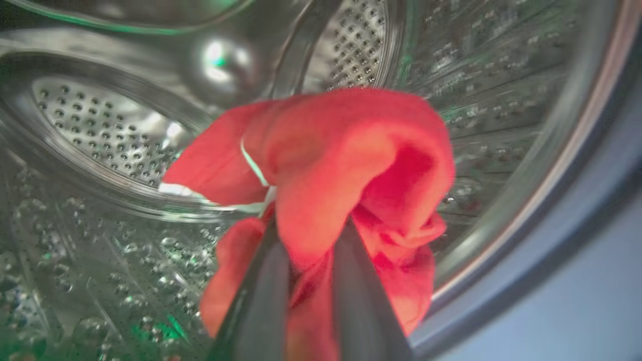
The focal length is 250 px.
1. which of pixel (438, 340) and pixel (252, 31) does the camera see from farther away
pixel (252, 31)
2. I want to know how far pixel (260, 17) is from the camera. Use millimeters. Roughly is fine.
I'd say 295 mm.
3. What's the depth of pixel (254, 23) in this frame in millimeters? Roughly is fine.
299 mm or so.
